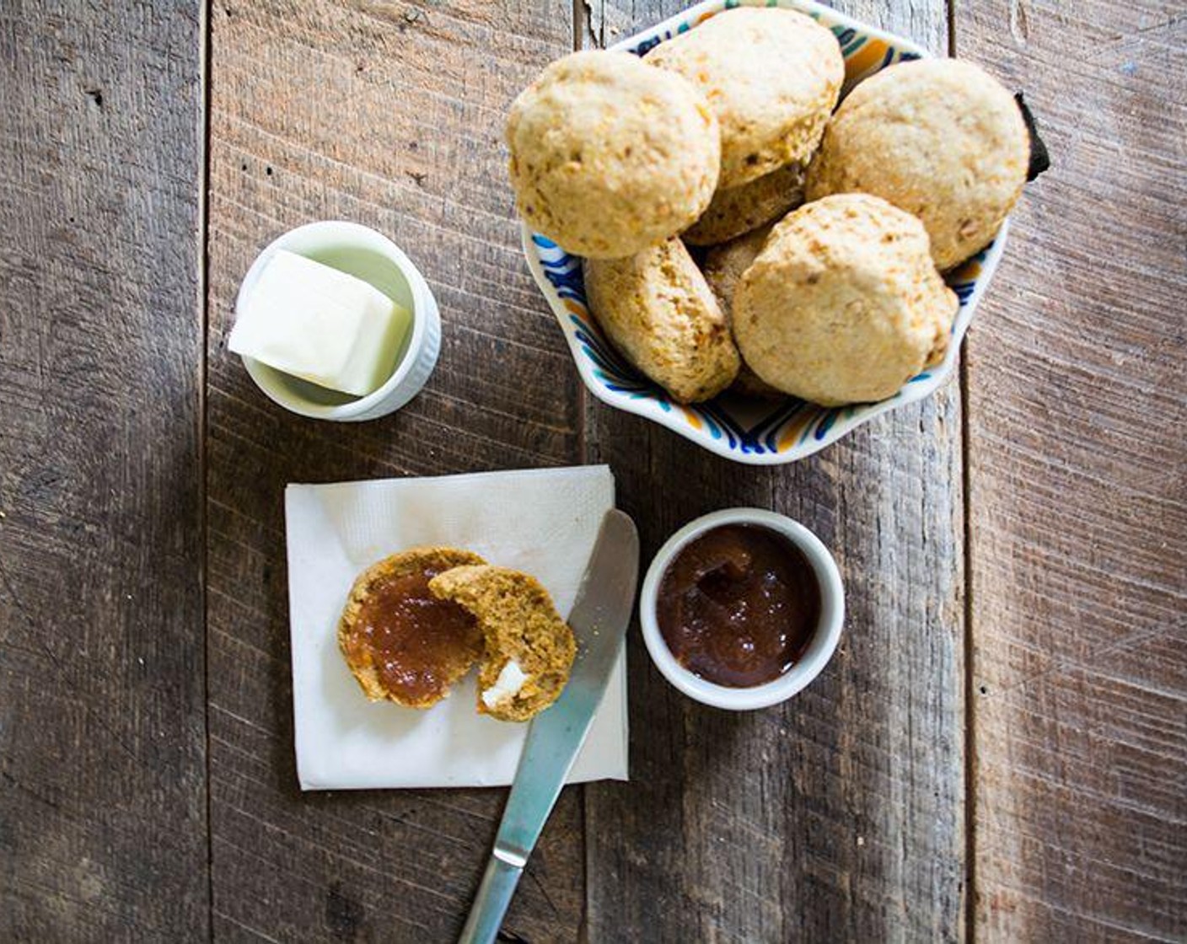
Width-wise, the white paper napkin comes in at one hundred forty-three millimetres.
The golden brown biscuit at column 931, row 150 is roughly sixty-five millimetres across.
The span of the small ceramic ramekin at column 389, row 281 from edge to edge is seventy-six millimetres.
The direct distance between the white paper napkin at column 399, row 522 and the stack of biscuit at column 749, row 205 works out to two hundred millimetres.
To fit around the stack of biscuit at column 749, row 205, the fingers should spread one hundred fifty-six millimetres.
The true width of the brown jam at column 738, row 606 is sixty-two millimetres.
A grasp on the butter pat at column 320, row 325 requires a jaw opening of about fifty-eight millimetres.
